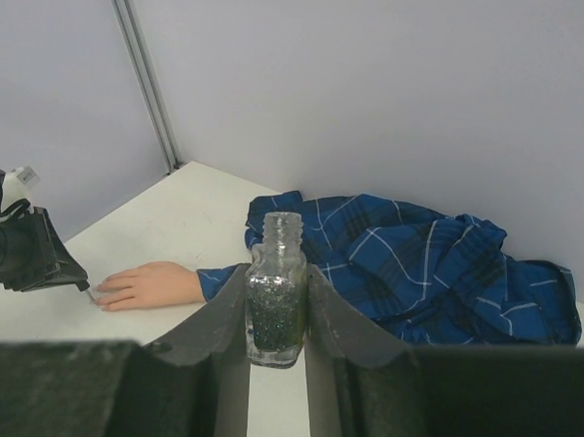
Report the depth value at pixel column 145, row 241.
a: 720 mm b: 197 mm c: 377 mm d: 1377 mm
a: 720 mm
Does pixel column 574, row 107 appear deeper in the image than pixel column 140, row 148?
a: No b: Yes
a: No
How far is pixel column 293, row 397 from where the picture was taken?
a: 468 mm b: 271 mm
a: 468 mm
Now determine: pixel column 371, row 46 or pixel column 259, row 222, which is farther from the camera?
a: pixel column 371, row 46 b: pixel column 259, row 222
b: pixel column 259, row 222
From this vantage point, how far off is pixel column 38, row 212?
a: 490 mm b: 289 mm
a: 490 mm
